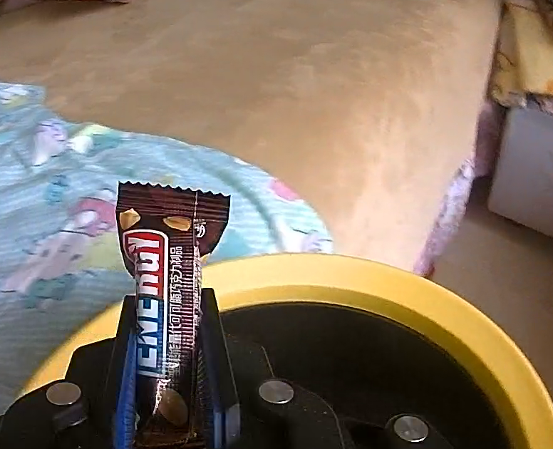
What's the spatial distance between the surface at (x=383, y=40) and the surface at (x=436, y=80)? roughly 8.3 cm
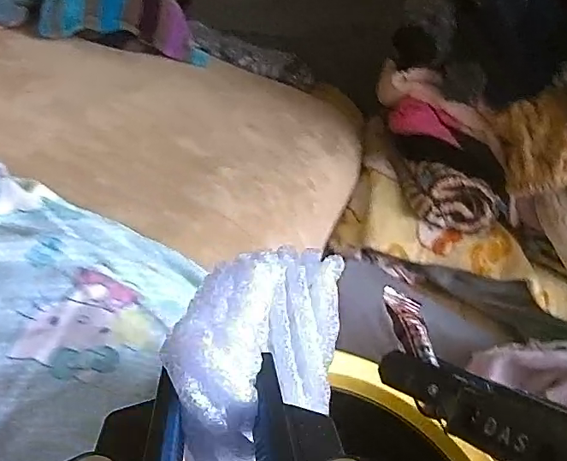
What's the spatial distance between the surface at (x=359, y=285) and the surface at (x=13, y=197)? roughly 75.4 cm
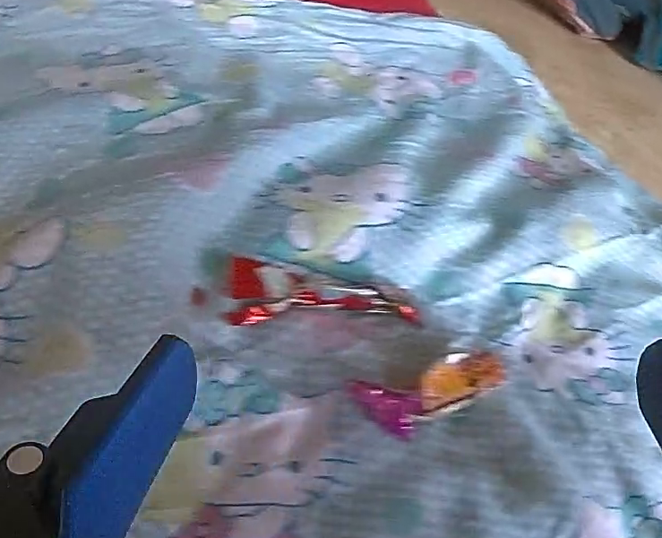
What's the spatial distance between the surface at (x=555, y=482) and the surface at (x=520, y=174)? roughly 25.3 cm
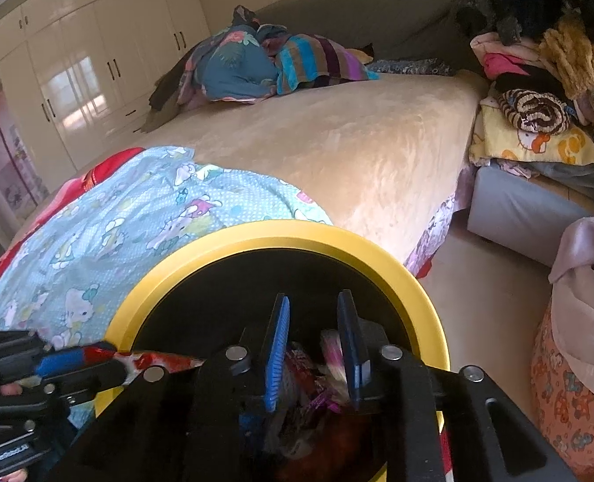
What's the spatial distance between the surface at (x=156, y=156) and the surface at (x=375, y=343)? roughly 72.3 cm
